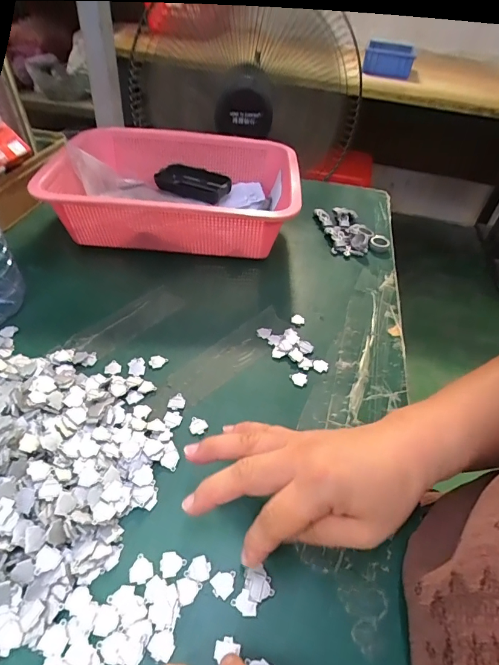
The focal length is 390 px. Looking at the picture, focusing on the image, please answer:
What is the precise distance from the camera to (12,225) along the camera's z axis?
1.653 ft

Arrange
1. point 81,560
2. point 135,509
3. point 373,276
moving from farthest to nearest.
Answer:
point 373,276 → point 135,509 → point 81,560

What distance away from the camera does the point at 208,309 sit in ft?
1.38

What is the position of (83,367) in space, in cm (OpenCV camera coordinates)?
(-15.0, 3.2, 35.4)

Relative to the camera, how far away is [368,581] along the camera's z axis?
0.817 ft

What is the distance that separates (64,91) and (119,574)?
167.7cm

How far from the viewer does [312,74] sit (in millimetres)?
761

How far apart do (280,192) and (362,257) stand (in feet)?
0.46

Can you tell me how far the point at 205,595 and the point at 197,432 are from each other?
11.2 cm

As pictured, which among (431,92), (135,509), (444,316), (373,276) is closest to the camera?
(135,509)

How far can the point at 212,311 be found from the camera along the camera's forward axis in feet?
1.38

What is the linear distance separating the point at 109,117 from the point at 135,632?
594mm

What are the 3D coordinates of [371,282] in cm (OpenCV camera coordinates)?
(14.9, -6.2, 47.7)

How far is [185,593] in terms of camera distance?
9.31 inches

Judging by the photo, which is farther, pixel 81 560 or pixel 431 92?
pixel 431 92

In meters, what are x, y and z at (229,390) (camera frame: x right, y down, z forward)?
(-0.018, 0.052, 0.347)

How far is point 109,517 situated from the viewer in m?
0.26

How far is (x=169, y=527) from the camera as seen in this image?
264 mm

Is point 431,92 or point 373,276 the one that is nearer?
point 373,276

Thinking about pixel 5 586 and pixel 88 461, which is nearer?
pixel 5 586

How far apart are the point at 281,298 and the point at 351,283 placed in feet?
0.31

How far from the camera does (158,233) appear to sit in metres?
0.45

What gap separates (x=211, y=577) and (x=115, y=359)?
0.664 ft
